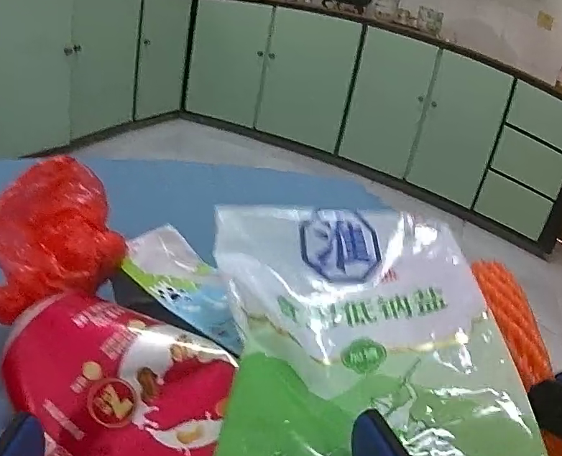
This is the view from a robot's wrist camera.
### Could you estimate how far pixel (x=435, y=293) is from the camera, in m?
About 0.169 m from the camera.

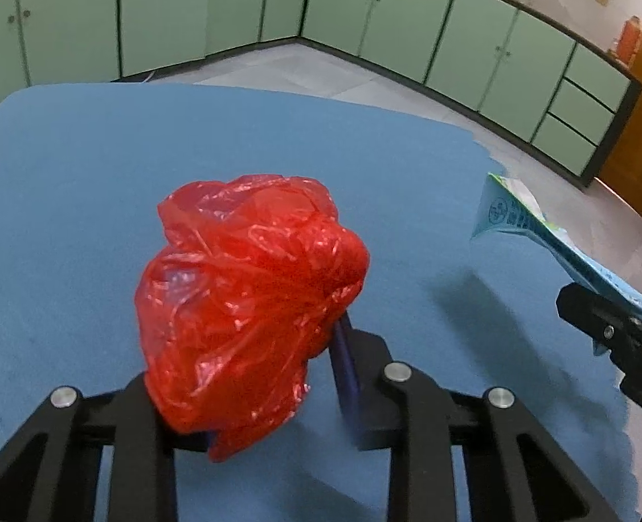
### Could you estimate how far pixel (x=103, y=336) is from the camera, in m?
About 0.144 m from the camera.

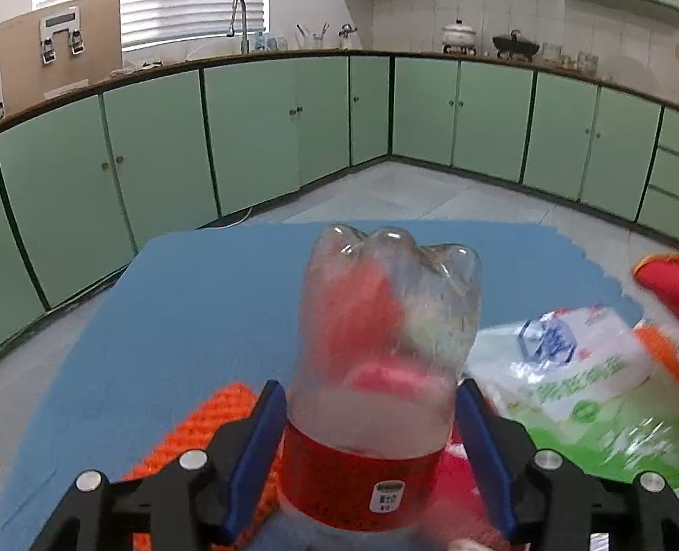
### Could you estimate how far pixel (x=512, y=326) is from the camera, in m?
About 0.239 m from the camera.

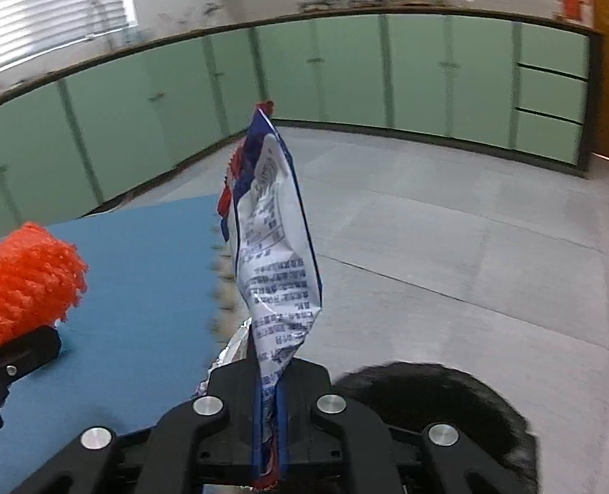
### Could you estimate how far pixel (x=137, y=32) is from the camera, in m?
About 1.949 m from the camera.

